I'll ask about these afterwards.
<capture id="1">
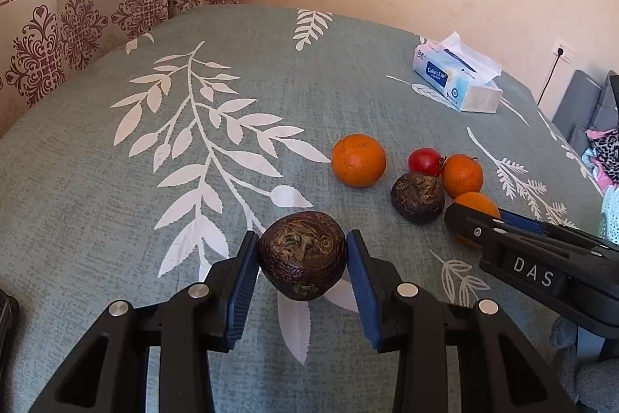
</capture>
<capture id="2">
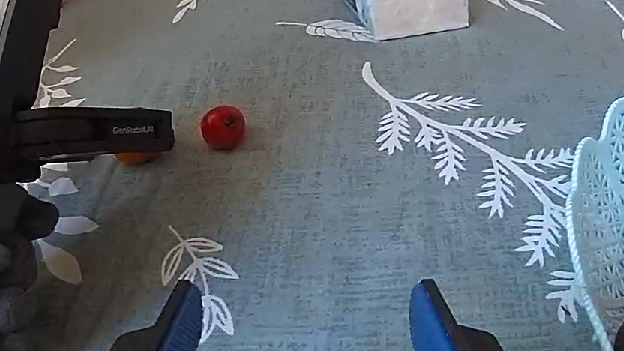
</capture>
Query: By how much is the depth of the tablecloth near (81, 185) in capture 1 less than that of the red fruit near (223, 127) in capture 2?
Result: 0.130 m
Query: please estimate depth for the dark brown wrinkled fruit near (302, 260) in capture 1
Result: 0.105 m
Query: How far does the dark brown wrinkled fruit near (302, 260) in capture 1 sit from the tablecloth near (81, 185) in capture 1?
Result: 0.166 m
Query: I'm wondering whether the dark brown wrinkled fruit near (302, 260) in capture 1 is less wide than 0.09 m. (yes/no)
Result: Yes
